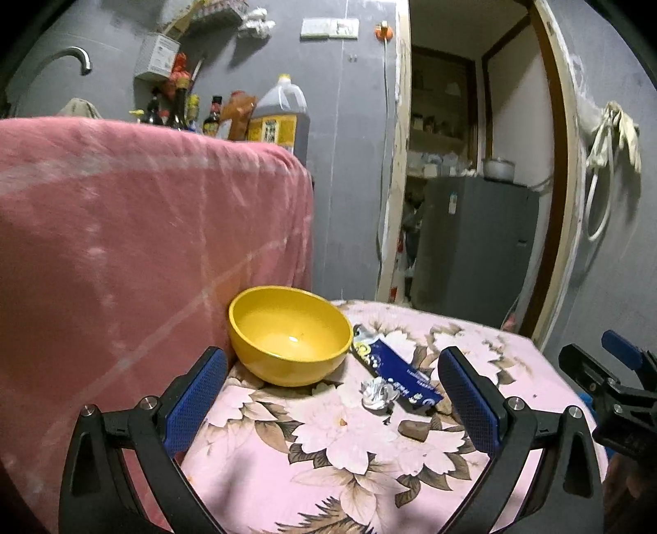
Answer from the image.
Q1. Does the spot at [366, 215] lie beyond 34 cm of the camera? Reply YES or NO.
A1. YES

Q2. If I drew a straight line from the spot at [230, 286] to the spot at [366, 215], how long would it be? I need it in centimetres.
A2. Straight-line distance, the spot at [230, 286] to the spot at [366, 215]: 49.9 cm.

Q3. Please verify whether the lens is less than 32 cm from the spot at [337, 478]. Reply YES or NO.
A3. YES

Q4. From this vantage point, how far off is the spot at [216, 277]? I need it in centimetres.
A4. The spot at [216, 277] appears at a camera distance of 21.5 cm.

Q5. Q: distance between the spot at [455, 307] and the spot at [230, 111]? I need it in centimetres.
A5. As the crow flies, the spot at [455, 307] to the spot at [230, 111] is 119.7 cm.

